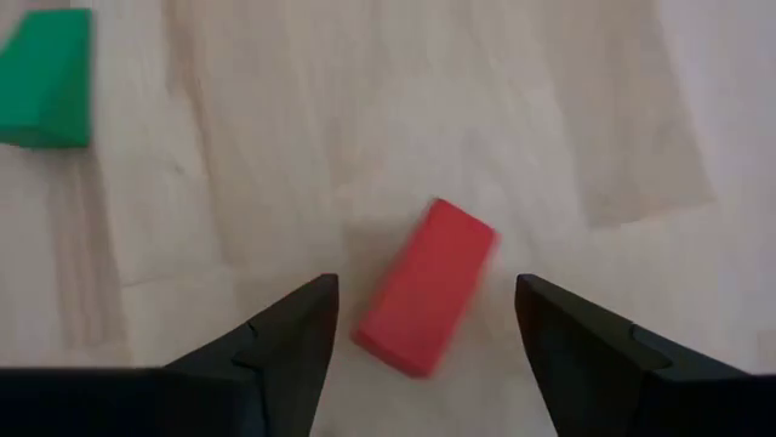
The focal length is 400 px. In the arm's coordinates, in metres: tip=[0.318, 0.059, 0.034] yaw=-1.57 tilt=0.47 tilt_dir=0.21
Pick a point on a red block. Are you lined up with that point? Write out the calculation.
Red block: at (427, 285)
Going straight down, the gripper lands at: (429, 281)
Offset right in the image: about -0.001 m
Offset up in the image: about -0.001 m
Image right, in the arm's axes = (cos(yaw), sin(yaw)) = (cos(-1.57), sin(-1.57)) = (0.001, -1.000)
Image up, in the arm's axes = (-sin(yaw), cos(yaw)) = (1.000, 0.001)
Move = offset right * image right + offset up * image up = -0.001 * (0.001, -1.000) + (-0.001) * (1.000, 0.001) = (-0.001, 0.001) m
New position = tip + move = (0.318, 0.059) + (-0.001, 0.001) = (0.317, 0.060) m
Length of the move = sqrt((-0.001)^2 + 0.001^2) = 0.001 m
Lined up (within 0.02 m)? 0.001 < 0.02, so yes
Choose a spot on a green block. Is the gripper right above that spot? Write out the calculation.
Green block: at (45, 79)
Going straight down, the gripper lands at: (429, 281)
Offset right in the image: about -0.147 m
Offset up in the image: about 0.076 m
Image right, in the arm's axes = (cos(yaw), sin(yaw)) = (cos(-1.57), sin(-1.57)) = (0.001, -1.000)
Image up, in the arm's axes = (-sin(yaw), cos(yaw)) = (1.000, 0.001)
Move = offset right * image right + offset up * image up = -0.147 * (0.001, -1.000) + 0.076 * (1.000, 0.001) = (0.076, 0.147) m
New position = tip + move = (0.318, 0.059) + (0.076, 0.147) = (0.394, 0.206) m
Length of the move = sqrt(0.076^2 + 0.147^2) = 0.165 m
Lined up (within 0.02 m)? 0.165 >= 0.02, so no
